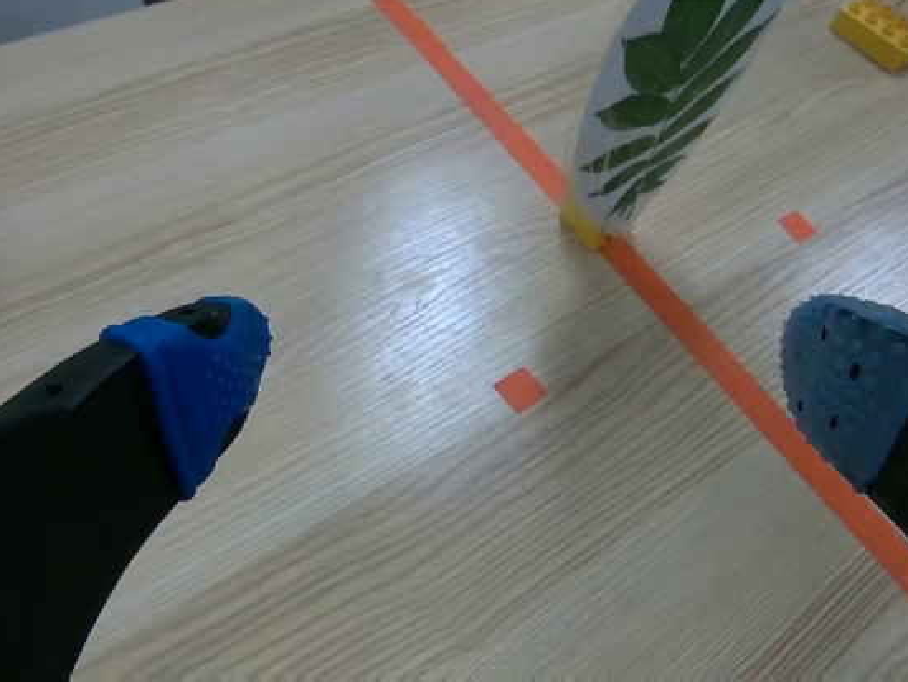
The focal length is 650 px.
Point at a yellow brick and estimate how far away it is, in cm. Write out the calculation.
Location: (880, 30)
Opposite edges: (863, 55), (895, 11)
Span in pixels = √((895 - 863)² + (55 - 11)²) = 54 px
Physical span ≈ 4.0 cm
Distance from the camera = focal length · physical span / span in pixels = 650 · 4.0 / 54 = 48.1 cm
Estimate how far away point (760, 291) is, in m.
0.37
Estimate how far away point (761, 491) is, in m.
0.31
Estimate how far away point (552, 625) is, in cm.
27.2
